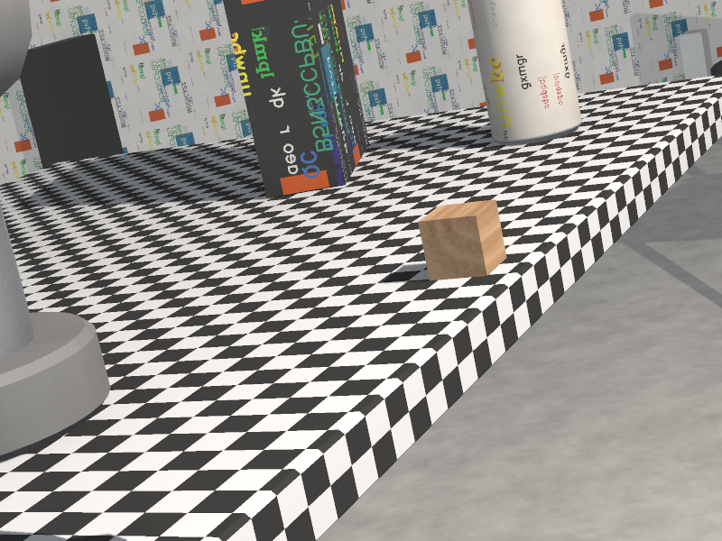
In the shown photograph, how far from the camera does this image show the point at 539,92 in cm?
106.3

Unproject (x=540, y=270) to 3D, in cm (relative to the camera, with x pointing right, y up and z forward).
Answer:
(9.0, 0.0, 76.0)

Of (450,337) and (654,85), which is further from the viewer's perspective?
(654,85)

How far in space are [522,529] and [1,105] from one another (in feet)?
7.738

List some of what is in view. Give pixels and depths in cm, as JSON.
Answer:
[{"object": "block", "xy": [462, 240], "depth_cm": 74.2}]

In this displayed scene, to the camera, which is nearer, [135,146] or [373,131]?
[373,131]

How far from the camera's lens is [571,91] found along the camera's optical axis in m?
1.077

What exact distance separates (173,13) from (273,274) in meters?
3.214

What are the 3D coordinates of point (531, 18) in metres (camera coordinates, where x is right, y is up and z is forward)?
(0.119, 0.176, 1.051)

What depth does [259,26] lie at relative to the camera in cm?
104.2

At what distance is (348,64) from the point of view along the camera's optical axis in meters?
1.181

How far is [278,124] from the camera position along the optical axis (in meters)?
1.058

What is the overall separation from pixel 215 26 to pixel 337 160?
2996 millimetres

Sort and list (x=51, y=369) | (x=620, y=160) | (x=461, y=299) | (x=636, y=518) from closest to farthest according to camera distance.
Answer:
(x=51, y=369)
(x=461, y=299)
(x=620, y=160)
(x=636, y=518)

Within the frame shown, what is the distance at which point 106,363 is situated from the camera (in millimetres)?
726

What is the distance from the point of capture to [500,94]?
1.072m

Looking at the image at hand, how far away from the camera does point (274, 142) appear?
3.484ft

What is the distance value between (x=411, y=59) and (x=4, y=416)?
11.712ft
